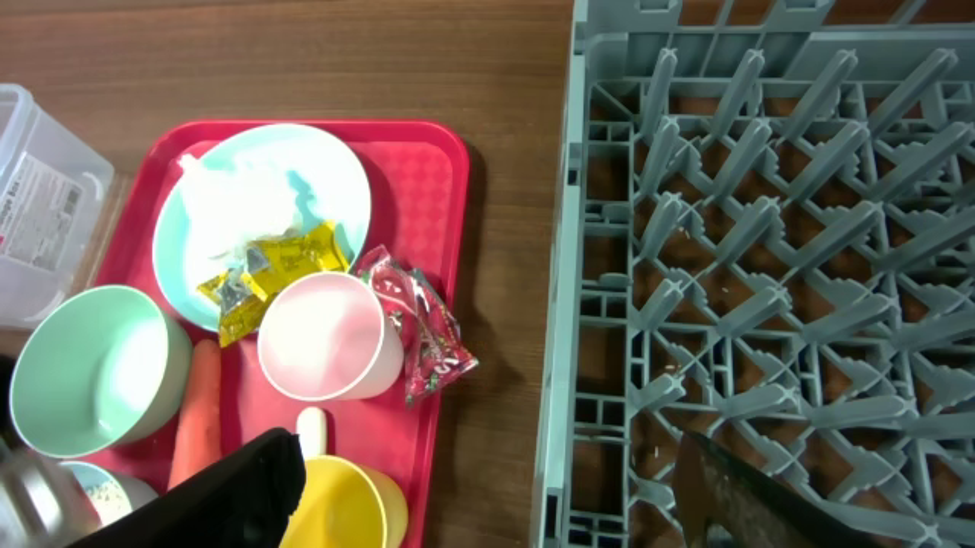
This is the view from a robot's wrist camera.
Sideways, where's the empty green bowl at (92, 373) compared to the fingertips?
[A] left by 12.0 inches
[B] right by 12.0 inches
=> [A] left by 12.0 inches
How far is the fingertip position from the red wrapper at (419, 329)?
[A] 17.5 inches
[B] 9.4 inches
=> [B] 9.4 inches
What advance is still needed to bring the fingertips level with the yellow wrapper at (274, 267)?
[A] 9.3 inches
[B] 5.0 inches
[C] 31.4 inches
[D] 17.0 inches
=> [A] 9.3 inches
Please say distance from gripper finger tip until the yellow cup at (358, 503).
[A] 5.7 inches
[B] 10.5 inches
[C] 19.1 inches
=> [B] 10.5 inches
Which one's closer to the fingers, the pink cup at (319, 335) or the plate at (338, 177)?
[A] the pink cup
[B] the plate
=> [A] the pink cup
Please report the left/right offset of the yellow wrapper at (274, 267) from the gripper.
[A] left by 5.6 inches
[B] right by 5.6 inches
=> [A] left by 5.6 inches
